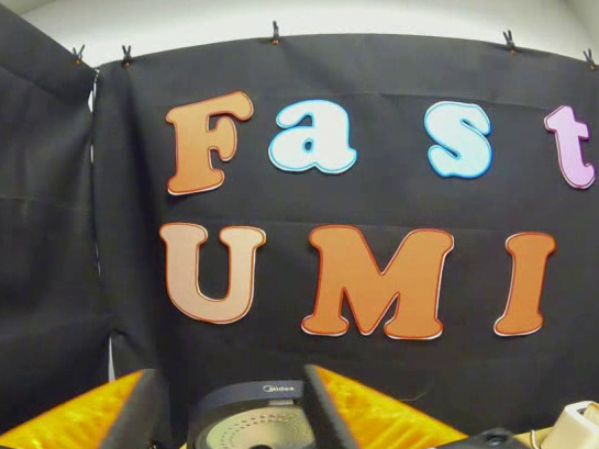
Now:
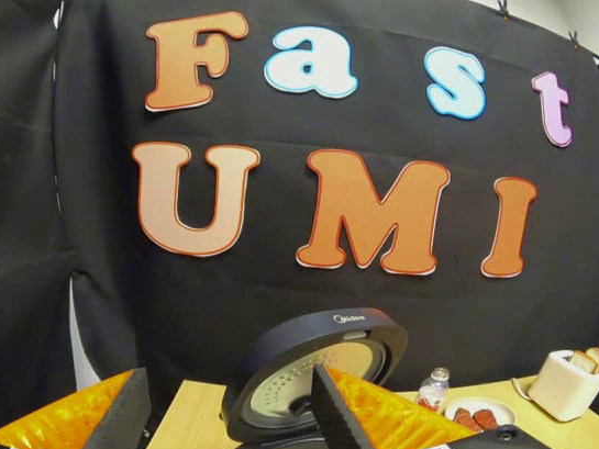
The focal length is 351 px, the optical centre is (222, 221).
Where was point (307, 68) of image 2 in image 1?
[308, 145]
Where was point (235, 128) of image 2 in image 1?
[245, 209]
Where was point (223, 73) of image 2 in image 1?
[232, 156]
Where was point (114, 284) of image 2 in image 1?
[148, 344]
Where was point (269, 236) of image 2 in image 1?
[277, 307]
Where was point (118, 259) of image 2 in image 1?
[152, 322]
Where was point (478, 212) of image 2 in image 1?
[488, 273]
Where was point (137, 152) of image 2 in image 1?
[163, 231]
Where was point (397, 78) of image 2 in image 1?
[396, 144]
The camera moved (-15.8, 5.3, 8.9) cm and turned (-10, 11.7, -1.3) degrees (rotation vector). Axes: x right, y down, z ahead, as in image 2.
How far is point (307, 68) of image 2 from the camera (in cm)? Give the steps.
Match in image 1: (308, 145)
Lens distortion: too large to triangulate
Depth by eye ≈ 79.9 cm
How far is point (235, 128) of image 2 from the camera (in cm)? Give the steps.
Match in image 1: (245, 209)
Lens distortion: too large to triangulate
Depth by eye ≈ 83.5 cm
